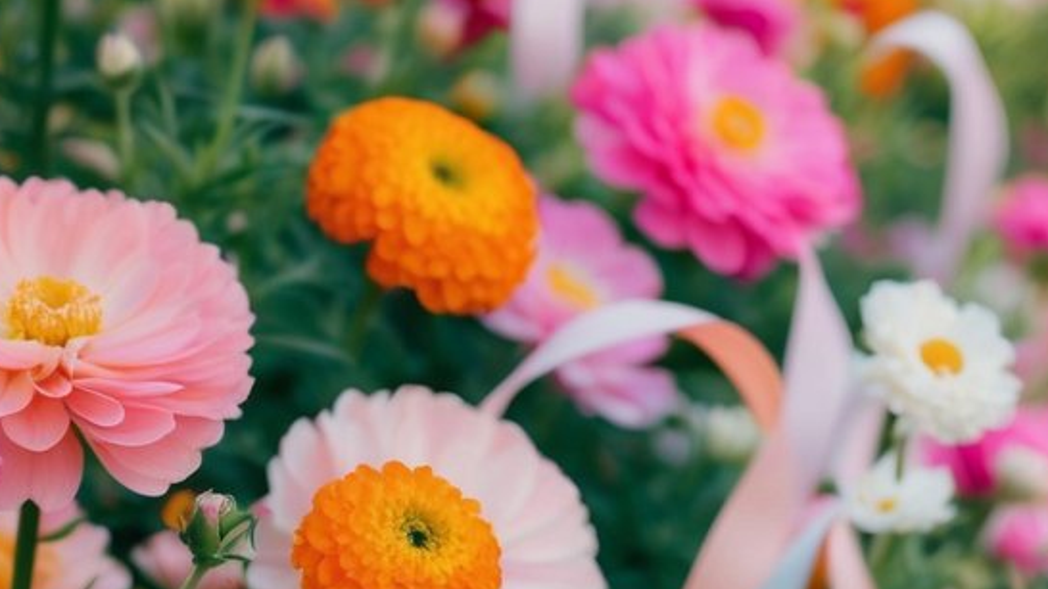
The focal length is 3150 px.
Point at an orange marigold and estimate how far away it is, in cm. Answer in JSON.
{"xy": [427, 202], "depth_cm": 74.6}
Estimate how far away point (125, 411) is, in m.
0.65
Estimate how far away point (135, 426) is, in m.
0.65
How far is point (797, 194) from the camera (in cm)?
84.3
